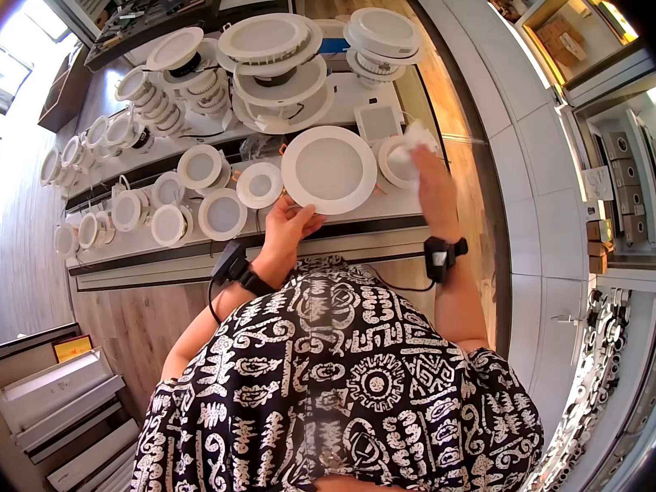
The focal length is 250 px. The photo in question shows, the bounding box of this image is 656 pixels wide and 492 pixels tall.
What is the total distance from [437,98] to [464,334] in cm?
171.8

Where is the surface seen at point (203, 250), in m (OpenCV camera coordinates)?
(-0.289, 0.008, 0.534)

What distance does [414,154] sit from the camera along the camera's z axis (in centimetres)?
39.2

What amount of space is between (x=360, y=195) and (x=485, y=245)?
1430mm

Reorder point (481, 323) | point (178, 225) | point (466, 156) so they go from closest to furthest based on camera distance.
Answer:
1. point (481, 323)
2. point (178, 225)
3. point (466, 156)

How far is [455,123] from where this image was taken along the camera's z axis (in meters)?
1.472

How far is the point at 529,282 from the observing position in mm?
1241

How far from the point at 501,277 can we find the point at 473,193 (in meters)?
0.619

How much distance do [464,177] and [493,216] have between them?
13.65 inches

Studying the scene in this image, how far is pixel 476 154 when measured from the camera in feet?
4.739

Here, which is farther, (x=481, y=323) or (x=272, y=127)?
(x=272, y=127)

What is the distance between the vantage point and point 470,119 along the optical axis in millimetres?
1444

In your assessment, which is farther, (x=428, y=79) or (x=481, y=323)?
(x=428, y=79)

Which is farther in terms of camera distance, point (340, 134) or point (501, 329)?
point (501, 329)

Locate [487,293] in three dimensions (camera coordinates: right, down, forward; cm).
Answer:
(111.0, 31.8, 147.9)

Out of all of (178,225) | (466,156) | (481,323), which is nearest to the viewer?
(481,323)

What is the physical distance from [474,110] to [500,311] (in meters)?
1.485

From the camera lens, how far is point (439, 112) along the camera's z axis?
1.466m

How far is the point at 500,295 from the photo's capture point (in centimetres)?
146.5

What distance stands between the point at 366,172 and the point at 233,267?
0.276m

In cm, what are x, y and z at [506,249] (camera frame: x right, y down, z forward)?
(125.9, 0.8, 144.8)

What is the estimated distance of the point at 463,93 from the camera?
56.66 inches

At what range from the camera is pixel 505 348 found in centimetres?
144.9
